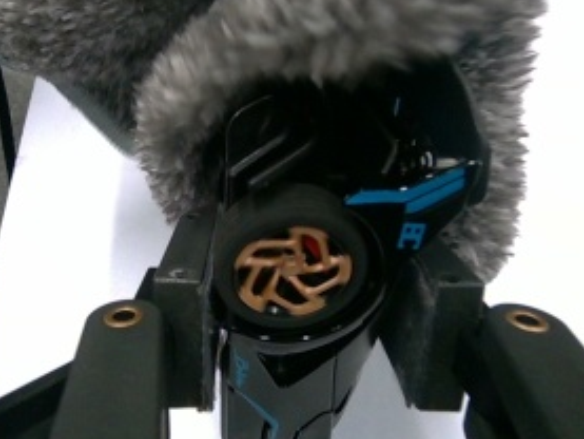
distance from the cloth located at [310, 26] to the point at [384, 163] is roughly 2.3 cm
The z-distance from the camera to the point at [374, 399] is 18.7 cm.
Depth comparison of the point at [76, 319] and the cloth located at [310, 26]: the farther is the point at [76, 319].
From the point at [374, 399] to the point at [502, 315] it is 13.1 cm.
A string stretched from the point at [308, 273] to the point at [76, 319] would measure 14.9 cm.
The estimated depth of the point at [190, 262] from the camera is 7.4 cm.
